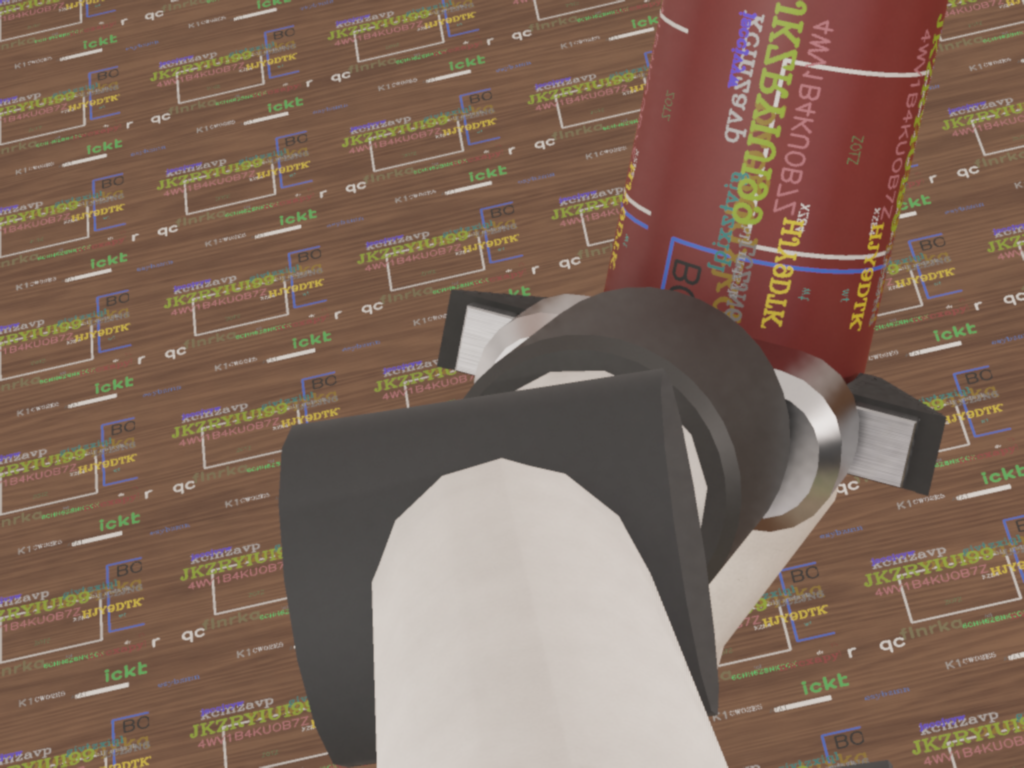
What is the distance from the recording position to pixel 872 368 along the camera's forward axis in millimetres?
2748

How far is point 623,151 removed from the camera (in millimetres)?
3029

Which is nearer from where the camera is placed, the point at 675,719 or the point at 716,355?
the point at 675,719

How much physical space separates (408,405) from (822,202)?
194.2 centimetres

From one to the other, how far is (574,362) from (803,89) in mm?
135

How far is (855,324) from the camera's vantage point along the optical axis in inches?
36.00

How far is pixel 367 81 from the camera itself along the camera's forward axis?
318.8 centimetres

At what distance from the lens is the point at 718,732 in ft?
8.146

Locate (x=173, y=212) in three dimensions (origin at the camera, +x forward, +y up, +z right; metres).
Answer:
(3.093, 0.158, -0.312)

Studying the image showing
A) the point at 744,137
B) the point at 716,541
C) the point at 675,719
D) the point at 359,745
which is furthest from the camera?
the point at 744,137

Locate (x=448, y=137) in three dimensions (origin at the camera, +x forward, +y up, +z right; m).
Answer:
(3.096, 0.228, -0.059)

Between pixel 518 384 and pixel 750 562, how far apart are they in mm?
161

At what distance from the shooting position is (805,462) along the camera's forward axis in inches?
33.21

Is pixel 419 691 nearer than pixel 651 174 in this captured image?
Yes

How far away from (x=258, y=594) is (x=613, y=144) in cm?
59.9

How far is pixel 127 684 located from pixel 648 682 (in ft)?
7.028

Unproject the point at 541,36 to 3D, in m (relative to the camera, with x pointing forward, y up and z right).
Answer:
(3.187, 0.331, 0.028)

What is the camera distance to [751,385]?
815 mm

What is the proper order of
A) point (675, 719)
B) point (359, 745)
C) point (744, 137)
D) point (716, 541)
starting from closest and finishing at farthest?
point (675, 719), point (359, 745), point (716, 541), point (744, 137)

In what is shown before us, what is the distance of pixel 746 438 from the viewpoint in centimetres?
79.6

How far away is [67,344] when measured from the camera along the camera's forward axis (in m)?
2.978

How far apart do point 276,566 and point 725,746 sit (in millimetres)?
439
